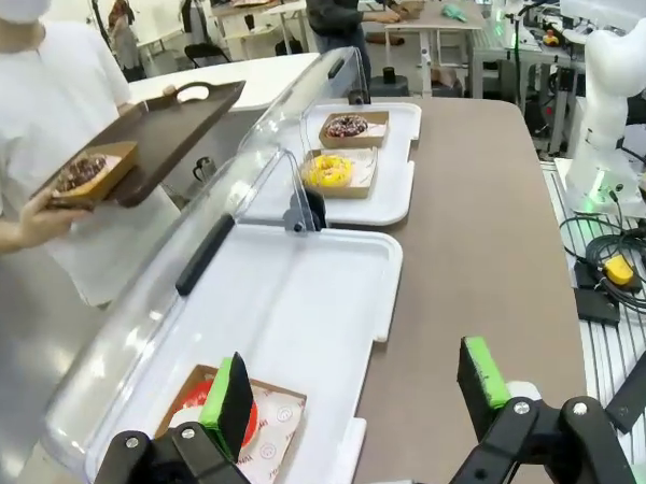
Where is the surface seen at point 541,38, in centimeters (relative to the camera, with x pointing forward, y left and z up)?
(198.7, -140.2, 130.3)

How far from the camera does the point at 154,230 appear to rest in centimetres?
83.3

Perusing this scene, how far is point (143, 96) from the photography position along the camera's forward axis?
1.502m

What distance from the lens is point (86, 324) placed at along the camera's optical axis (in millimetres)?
1714

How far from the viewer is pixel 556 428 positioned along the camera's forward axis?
0.086 m

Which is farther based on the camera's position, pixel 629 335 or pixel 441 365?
pixel 629 335

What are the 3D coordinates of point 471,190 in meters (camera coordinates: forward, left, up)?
(0.654, -0.262, 0.090)

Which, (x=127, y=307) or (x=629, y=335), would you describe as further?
(x=629, y=335)

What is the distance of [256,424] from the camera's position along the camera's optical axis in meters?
0.375

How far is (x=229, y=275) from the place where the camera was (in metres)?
0.574

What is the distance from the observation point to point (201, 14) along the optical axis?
12.666 feet

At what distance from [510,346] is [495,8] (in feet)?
8.250

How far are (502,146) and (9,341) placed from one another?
8.176ft

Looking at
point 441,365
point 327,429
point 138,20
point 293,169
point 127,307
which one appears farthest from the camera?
point 138,20

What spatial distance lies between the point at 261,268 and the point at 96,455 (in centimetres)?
38.7

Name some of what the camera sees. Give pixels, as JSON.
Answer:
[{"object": "red donut", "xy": [195, 396]}]

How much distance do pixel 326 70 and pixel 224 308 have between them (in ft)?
1.412

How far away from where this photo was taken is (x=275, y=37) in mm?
3832
